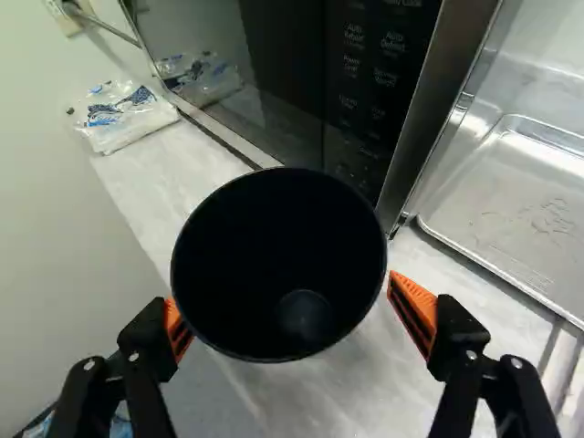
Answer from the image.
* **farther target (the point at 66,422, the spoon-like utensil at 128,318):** not in the image
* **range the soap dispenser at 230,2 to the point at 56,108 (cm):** not in frame
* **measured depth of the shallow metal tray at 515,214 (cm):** 26.9
